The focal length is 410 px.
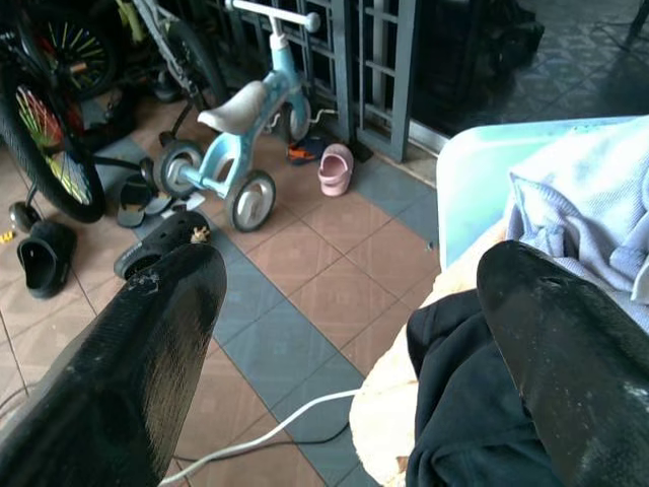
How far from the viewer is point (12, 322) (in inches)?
38.14

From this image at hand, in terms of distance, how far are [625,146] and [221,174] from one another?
100.0 cm

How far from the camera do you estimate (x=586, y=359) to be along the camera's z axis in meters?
0.06

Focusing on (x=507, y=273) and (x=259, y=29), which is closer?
(x=507, y=273)

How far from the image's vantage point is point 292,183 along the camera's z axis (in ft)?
3.85

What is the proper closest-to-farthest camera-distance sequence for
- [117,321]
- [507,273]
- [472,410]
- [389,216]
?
[117,321] < [507,273] < [472,410] < [389,216]

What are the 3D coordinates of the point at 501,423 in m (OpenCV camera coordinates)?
(0.077, 0.081, 0.184)

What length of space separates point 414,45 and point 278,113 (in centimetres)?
42.3

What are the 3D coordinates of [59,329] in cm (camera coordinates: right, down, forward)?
(-63.3, 19.9, 95.4)

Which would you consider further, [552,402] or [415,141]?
[415,141]

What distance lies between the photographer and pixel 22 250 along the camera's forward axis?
1.01 m

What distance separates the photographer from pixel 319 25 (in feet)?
3.48

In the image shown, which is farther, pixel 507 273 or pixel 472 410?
pixel 472 410

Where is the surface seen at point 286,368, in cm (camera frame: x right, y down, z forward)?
(-9.0, 26.0, 85.9)

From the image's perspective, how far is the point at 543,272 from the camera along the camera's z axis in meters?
0.08

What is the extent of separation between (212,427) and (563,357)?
0.85 metres

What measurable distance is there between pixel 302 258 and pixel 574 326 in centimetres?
96.2

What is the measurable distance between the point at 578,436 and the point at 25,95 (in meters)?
1.26

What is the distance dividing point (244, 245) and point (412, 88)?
1.869 ft

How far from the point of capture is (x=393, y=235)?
1036mm

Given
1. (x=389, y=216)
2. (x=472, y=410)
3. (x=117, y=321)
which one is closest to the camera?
(x=117, y=321)

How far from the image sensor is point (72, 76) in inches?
46.62

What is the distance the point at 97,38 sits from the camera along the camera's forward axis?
1345 mm
